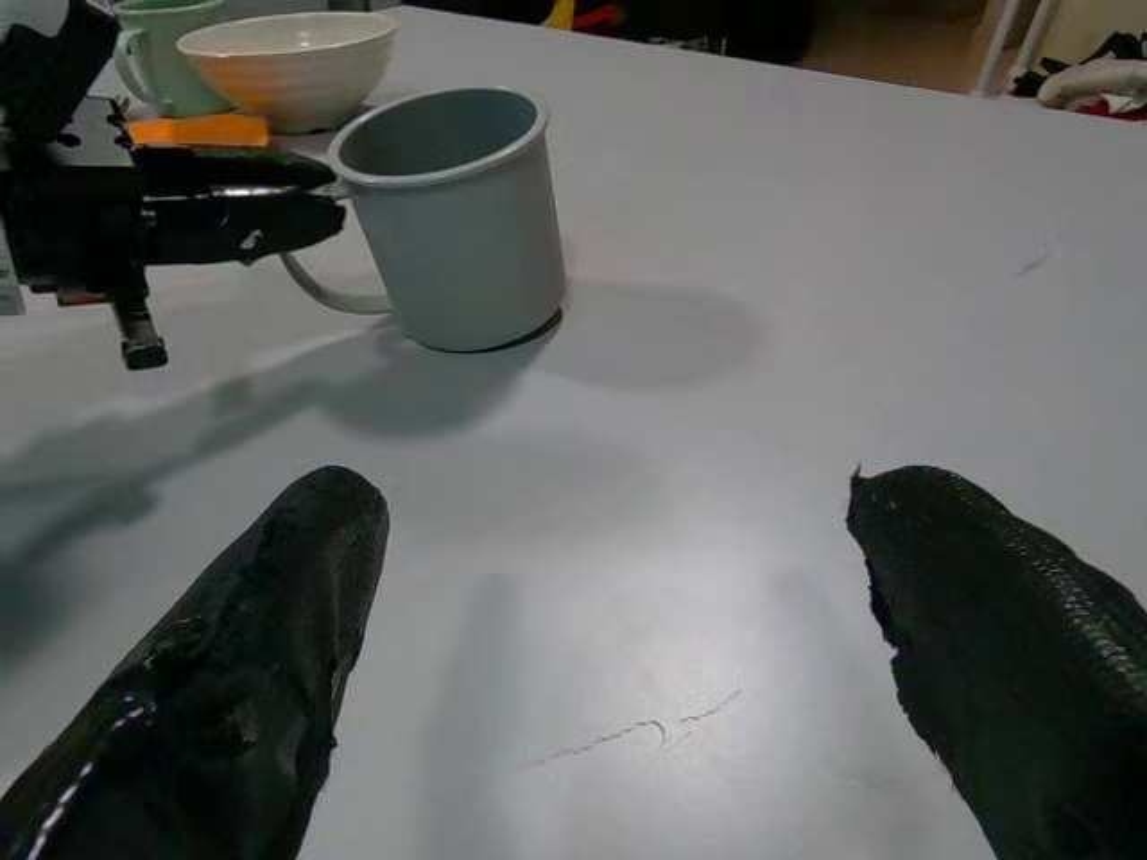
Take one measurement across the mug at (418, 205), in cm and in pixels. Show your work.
Physical size: about 10.3 cm
Edges: (407, 100), (434, 347)
Apparent size = sqrt((434 - 407)^2 + (347 - 100)^2) = 248 px
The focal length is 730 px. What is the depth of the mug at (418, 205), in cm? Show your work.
Depth = focal length * physical size / apparent size = 730 * 10.3 / 248 = 30.3 cm
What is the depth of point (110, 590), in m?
0.225
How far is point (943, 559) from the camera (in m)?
0.081
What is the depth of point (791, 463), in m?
0.248
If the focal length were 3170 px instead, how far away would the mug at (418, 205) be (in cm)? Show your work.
Depth = focal length * physical size / apparent size = 3170 * 10.3 / 248 = 131.7 cm
